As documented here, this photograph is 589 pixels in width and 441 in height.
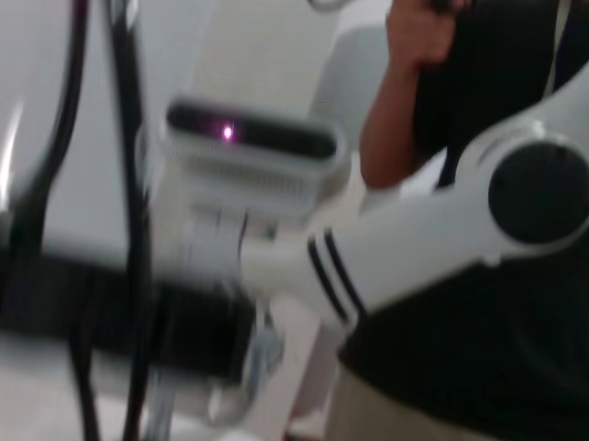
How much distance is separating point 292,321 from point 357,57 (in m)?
0.616

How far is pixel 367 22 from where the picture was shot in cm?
152.6

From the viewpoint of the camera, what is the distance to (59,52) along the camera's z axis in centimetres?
60.7

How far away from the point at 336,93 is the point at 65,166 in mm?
999

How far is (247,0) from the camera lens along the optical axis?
1.411m

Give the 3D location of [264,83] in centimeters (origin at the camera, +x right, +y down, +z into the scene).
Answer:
(-6.5, -29.7, 146.5)

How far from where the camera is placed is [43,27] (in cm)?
60.1

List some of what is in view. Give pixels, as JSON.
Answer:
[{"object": "person", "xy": [507, 327]}]

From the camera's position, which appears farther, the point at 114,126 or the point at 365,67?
the point at 365,67

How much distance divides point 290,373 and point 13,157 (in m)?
0.860

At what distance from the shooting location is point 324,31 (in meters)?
1.484

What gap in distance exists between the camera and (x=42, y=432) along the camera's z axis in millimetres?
546

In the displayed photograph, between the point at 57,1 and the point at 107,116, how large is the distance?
107 mm

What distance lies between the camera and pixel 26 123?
611mm

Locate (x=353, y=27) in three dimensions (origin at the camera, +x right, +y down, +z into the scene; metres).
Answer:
(0.130, -0.432, 1.520)

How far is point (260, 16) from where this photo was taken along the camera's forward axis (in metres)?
1.428

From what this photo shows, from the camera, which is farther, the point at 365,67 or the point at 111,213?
the point at 365,67

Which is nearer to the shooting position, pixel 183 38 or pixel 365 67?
pixel 183 38
